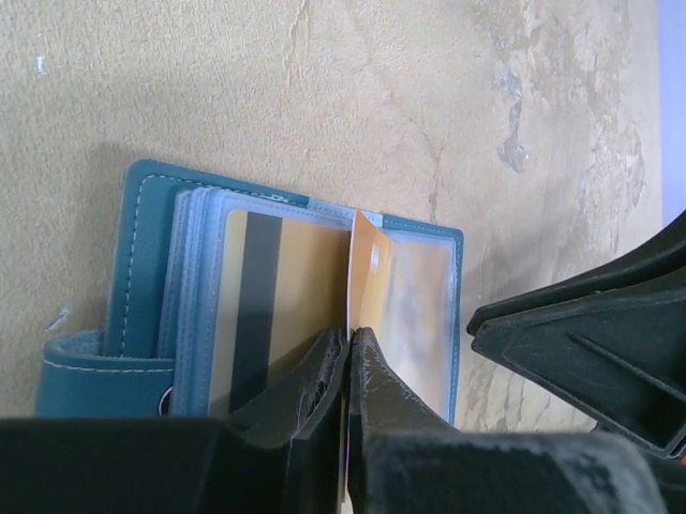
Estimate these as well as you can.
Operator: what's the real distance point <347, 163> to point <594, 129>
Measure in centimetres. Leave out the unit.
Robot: 27.0
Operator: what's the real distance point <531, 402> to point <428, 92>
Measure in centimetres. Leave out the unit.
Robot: 20.7
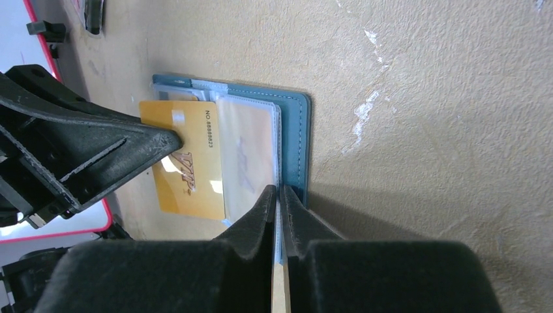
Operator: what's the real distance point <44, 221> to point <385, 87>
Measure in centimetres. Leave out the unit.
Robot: 20.6
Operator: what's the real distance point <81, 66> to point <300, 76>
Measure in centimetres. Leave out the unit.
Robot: 40.9
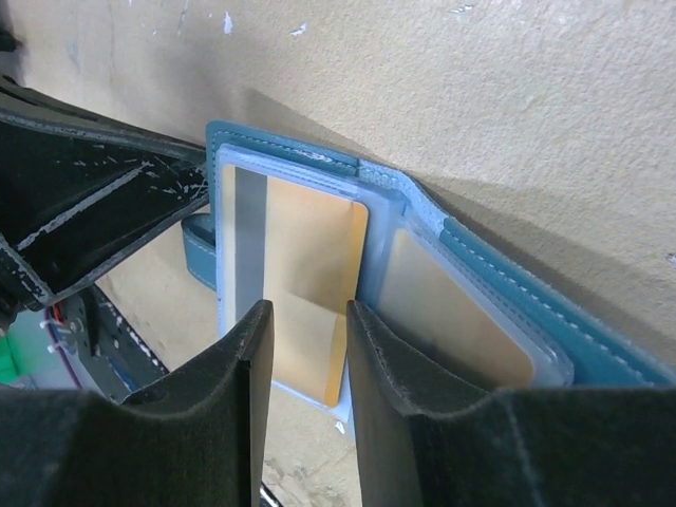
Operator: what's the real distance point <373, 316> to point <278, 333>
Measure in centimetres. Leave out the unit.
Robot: 5.7
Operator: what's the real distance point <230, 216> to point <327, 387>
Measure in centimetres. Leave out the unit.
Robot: 7.1
